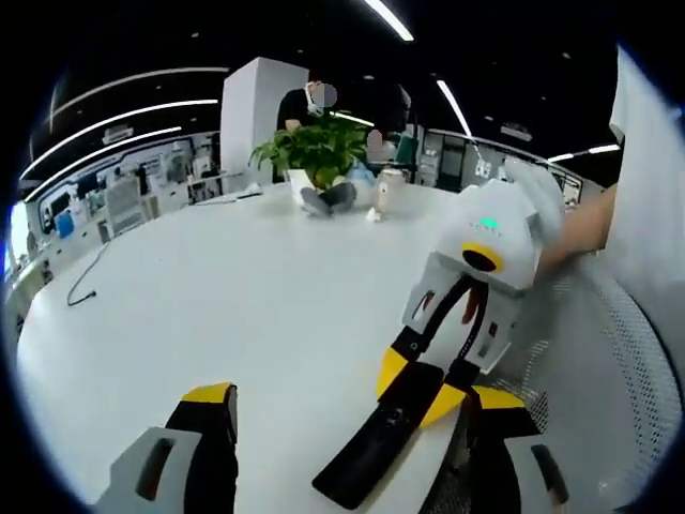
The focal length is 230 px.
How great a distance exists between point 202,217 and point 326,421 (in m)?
0.760

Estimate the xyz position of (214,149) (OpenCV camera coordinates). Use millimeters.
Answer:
(-2898, -2644, 3455)

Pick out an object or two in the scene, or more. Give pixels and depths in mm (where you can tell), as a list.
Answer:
- cup [391,189]: 611 mm
- potted plant [321,151]: 593 mm
- thin cable [73,288]
- remote [377,453]: 130 mm
- mesh chair [615,353]

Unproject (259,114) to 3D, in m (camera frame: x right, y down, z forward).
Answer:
(-1.191, -2.039, 2.095)

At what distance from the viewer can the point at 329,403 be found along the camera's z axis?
17.9 centimetres

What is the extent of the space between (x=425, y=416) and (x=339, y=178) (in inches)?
26.42

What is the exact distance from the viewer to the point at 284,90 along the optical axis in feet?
7.050

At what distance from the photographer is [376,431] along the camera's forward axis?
148mm

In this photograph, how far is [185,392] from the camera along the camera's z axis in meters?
0.157

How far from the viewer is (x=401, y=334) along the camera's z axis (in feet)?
0.591

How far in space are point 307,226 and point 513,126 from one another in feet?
18.465

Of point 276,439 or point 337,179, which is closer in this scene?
point 276,439

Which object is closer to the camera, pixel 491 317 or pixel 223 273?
pixel 491 317

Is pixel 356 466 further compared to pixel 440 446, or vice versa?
pixel 440 446

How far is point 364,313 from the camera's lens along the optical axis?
288mm

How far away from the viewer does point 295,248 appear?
0.437 meters

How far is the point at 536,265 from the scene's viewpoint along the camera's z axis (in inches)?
4.15

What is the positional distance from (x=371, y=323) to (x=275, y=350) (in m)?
0.118
